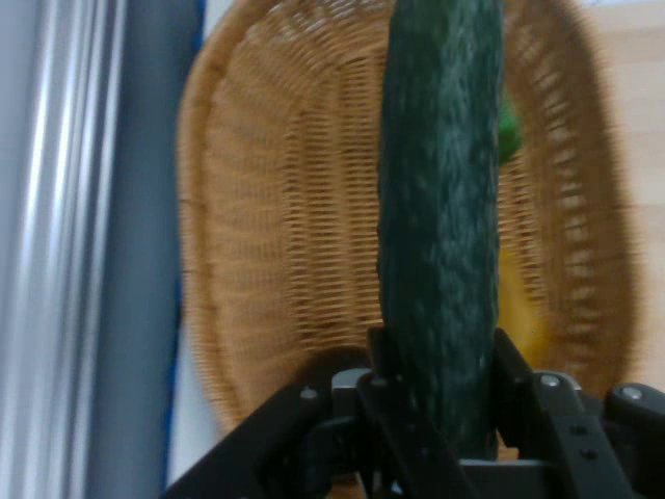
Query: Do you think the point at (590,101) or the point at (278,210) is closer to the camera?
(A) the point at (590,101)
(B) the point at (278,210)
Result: A
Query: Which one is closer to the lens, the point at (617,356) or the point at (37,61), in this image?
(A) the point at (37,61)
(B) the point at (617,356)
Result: B
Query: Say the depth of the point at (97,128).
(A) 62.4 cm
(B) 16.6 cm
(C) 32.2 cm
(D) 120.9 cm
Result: A
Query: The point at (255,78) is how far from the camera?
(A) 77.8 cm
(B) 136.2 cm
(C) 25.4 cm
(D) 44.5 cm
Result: D
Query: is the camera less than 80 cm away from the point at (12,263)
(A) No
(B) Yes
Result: B
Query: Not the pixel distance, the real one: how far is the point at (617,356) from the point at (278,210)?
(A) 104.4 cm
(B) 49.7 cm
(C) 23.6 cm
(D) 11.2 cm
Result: C
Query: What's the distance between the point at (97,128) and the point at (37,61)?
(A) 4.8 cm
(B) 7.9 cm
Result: B
